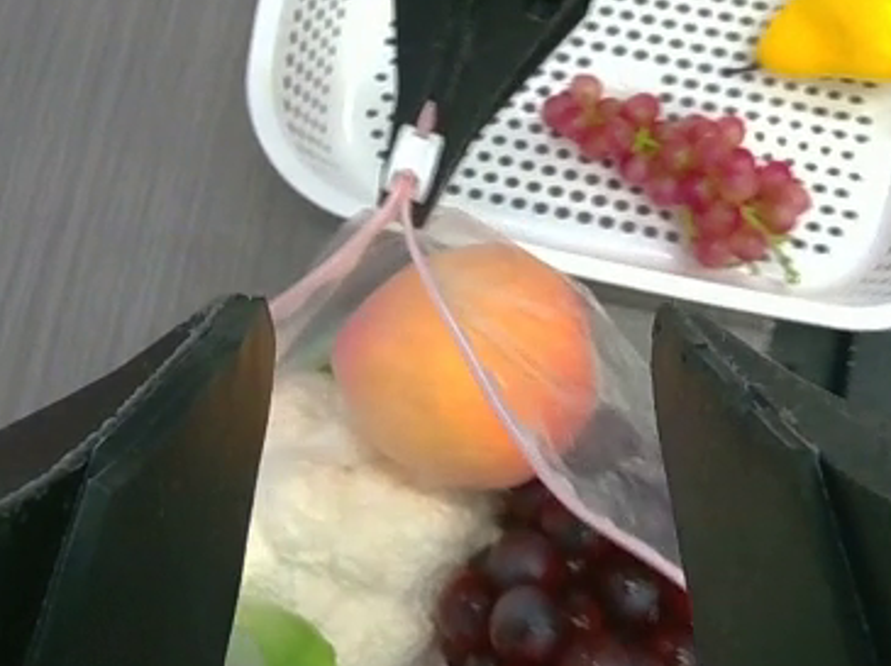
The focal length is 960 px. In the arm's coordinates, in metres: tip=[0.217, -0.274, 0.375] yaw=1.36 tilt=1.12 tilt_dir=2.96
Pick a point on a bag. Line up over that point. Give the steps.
Bag: at (460, 428)
Spot straight below the gripper: (491, 367)
Offset right in the image ≈ -0.010 m
Offset up in the image ≈ -0.015 m
Image right, in the arm's axes = (cos(yaw), sin(yaw)) = (cos(1.36), sin(1.36)) = (0.209, 0.978)
Image up, in the arm's axes = (-sin(yaw), cos(yaw)) = (-0.978, 0.209)
Move = offset right * image right + offset up * image up = -0.010 * (0.209, 0.978) + (-0.015) * (-0.978, 0.209) = (0.013, -0.013) m
New position = tip + move = (0.217, -0.274) + (0.013, -0.013) = (0.230, -0.287) m
Length of the move = sqrt(0.013^2 + (-0.013)^2) = 0.018 m
Lined up already (within 0.02 m)? 0.018 < 0.02, so yes
